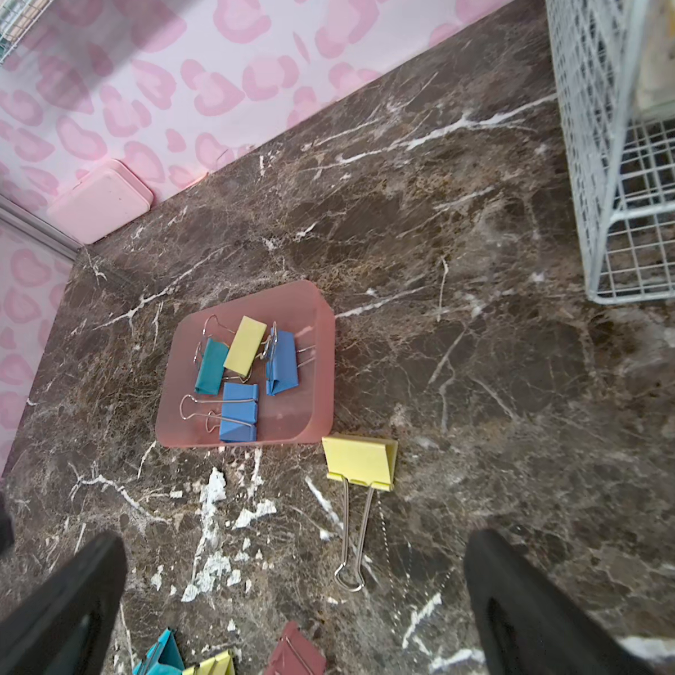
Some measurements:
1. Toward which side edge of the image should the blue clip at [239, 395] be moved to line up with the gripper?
Right.
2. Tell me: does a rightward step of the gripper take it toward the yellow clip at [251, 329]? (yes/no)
No.
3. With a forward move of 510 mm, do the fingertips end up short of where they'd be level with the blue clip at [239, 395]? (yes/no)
No.
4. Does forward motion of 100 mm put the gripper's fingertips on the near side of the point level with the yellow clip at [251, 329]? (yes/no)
Yes.
